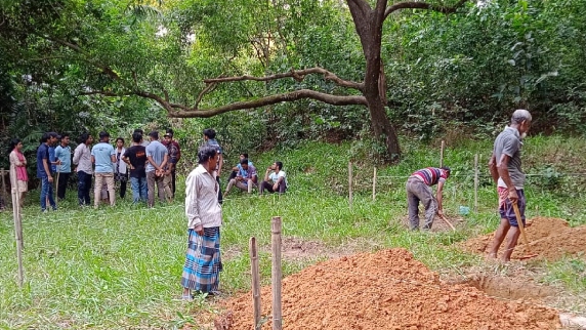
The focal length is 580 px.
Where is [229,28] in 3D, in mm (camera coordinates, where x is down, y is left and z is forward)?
(-3910, 1813, 16831)

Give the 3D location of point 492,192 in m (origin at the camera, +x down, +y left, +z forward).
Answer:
(0.49, -3.53, 10.58)

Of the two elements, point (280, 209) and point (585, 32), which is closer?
point (280, 209)

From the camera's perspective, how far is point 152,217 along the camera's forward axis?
9651 millimetres

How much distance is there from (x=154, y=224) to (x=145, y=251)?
1836 mm

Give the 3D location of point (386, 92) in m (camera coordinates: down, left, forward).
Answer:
(-1.97, -2.55, 16.25)

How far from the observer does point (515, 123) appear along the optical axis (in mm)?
6004

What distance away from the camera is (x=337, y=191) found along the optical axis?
41.2ft

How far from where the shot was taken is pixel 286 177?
13770 millimetres

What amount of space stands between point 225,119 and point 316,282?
1175cm

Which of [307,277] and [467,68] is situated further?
[467,68]

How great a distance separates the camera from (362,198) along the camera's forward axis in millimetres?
11153

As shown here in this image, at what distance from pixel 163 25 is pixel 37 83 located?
4489mm

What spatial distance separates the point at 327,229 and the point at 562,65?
26.5ft

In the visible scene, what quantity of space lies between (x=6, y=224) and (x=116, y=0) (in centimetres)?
962

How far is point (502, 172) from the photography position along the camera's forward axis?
594 cm

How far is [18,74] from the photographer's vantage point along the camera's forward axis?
14.0m

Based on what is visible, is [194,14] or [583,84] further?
[194,14]

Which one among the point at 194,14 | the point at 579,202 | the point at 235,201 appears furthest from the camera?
the point at 194,14

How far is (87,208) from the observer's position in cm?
1124

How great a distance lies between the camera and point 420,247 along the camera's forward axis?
6905 millimetres

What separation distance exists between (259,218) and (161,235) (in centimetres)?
175

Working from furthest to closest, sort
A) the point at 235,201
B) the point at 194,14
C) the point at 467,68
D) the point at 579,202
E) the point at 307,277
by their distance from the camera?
the point at 194,14, the point at 467,68, the point at 235,201, the point at 579,202, the point at 307,277
